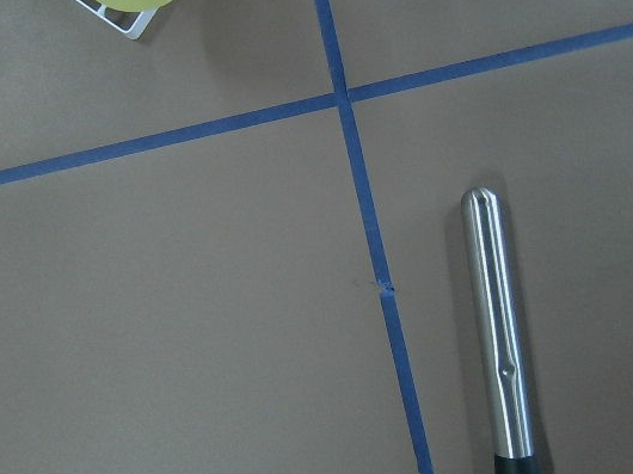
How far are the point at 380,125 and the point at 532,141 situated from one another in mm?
103

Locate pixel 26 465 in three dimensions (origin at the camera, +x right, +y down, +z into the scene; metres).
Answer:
(-0.209, 0.165, 0.400)

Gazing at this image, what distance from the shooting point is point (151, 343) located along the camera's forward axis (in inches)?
15.50

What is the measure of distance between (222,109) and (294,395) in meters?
0.207

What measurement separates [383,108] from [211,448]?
266mm

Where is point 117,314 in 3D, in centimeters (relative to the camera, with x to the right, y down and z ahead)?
(-14.2, 5.5, 39.5)

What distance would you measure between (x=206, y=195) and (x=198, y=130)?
4.6cm

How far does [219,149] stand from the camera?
0.389 meters

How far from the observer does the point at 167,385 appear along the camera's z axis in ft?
1.290

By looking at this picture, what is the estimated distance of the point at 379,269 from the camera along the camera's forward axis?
38.4 cm

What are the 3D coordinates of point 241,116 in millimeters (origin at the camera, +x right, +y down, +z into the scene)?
(-52, -85, 388)

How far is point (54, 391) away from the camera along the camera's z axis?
398 mm

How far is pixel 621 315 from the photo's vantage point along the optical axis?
0.375 meters

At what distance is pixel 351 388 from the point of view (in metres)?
0.386

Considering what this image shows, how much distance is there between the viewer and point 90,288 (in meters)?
0.396

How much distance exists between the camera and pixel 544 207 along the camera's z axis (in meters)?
0.377

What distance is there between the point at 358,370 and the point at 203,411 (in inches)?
4.44

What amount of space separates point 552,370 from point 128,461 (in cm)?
30.1
